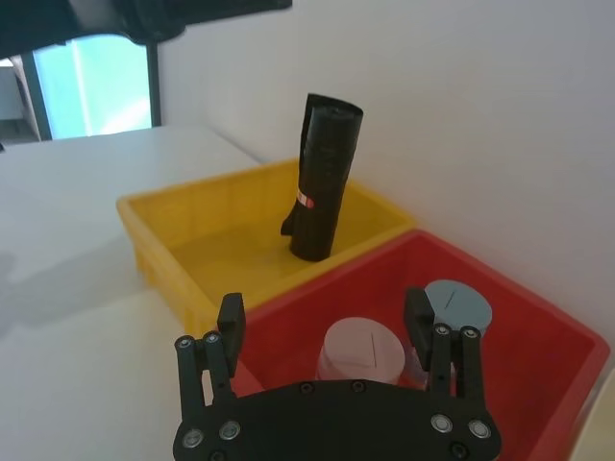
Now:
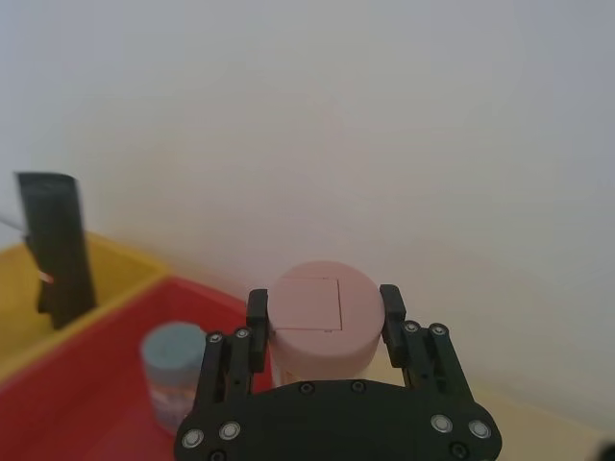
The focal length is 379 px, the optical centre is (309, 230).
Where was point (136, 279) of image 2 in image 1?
[372, 222]
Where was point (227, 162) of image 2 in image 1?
[530, 115]
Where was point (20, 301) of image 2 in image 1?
[259, 218]
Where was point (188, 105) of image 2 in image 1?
[502, 42]
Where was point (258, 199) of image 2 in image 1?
[558, 163]
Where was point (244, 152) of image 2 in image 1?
[565, 104]
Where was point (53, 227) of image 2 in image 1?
[331, 152]
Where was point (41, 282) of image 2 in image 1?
[296, 205]
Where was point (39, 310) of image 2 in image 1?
[282, 232]
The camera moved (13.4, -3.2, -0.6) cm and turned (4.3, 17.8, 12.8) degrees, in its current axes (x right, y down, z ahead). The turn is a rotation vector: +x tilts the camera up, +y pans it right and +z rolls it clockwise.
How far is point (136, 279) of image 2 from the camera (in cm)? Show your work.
Match in image 1: (372, 222)
Lens distortion: small
Corrected for the turn = (372, 222) rotated by (-4.3, -17.8, -12.8) degrees = (254, 250)
Shift in x = 254 - 136 = 118 px
Pixels from centre = 254 - 309 = -55 px
Depth = (focal length * move right - pixels from centre * move ahead) / shift = (379 * 13.4 - (-55) * (-0.6)) / 118 = (5078.6 - 33) / 118 = 5045.6 / 118 = 42.8 cm
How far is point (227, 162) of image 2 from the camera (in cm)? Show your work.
Match in image 1: (530, 115)
Lens distortion: small
Corrected for the turn = (530, 115) rotated by (-4.3, -17.8, -12.8) degrees = (368, 128)
Shift in x = 368 - 227 = 141 px
Pixels from centre = 368 - 309 = 59 px
Depth = (focal length * move right - pixels from centre * move ahead) / shift = (379 * 13.4 - 59 * (-0.6)) / 141 = (5078.6 - (-35.4)) / 141 = 5114 / 141 = 36.3 cm
